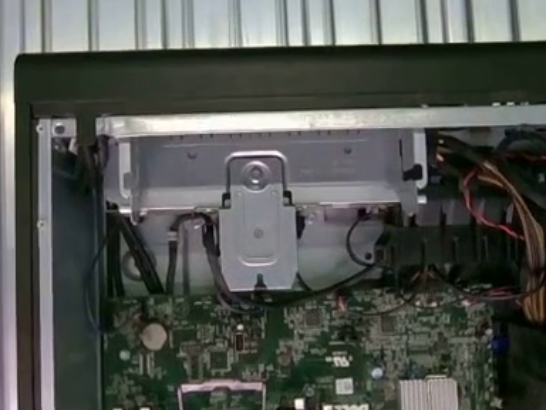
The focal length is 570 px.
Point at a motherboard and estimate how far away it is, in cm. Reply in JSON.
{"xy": [386, 376], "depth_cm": 43.7}
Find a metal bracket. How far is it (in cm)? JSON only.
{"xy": [259, 252], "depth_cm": 35.9}
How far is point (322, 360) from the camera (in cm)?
43.7
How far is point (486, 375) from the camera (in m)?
0.439
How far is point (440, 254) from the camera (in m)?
0.369
